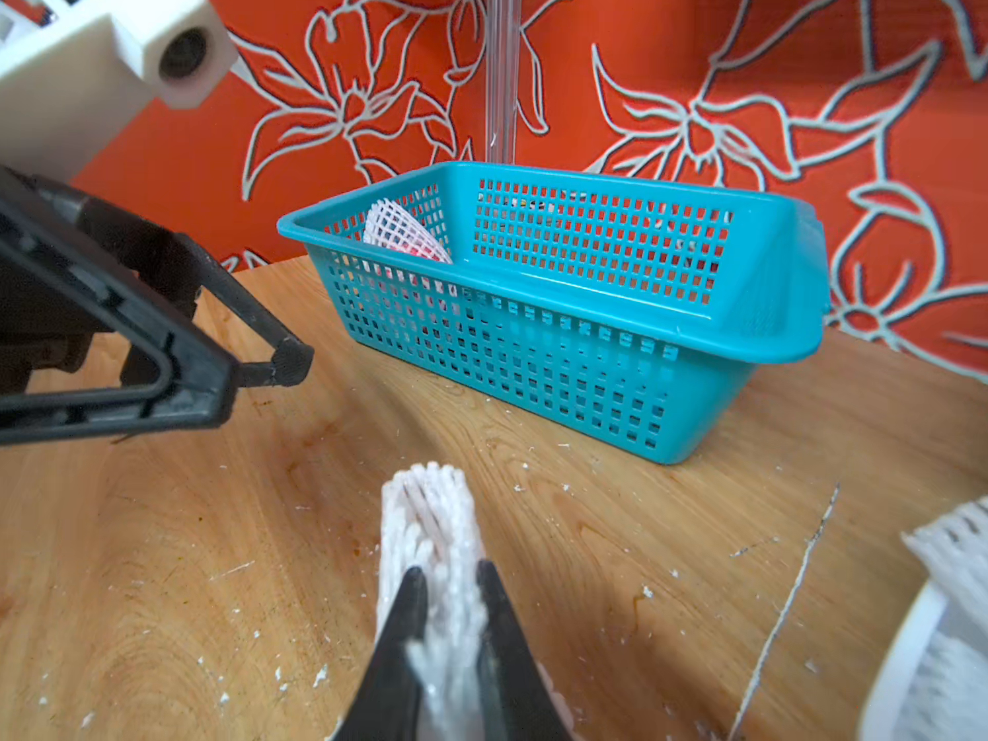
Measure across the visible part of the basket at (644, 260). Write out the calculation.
Actual span ≈ 31.5 cm
Edge pixels: (324, 285), (820, 340)
Apparent span = √((820 − 324)² + (340 − 285)²) = 499 px
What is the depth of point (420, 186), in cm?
47.7
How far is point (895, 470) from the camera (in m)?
0.262
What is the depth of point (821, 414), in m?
0.305
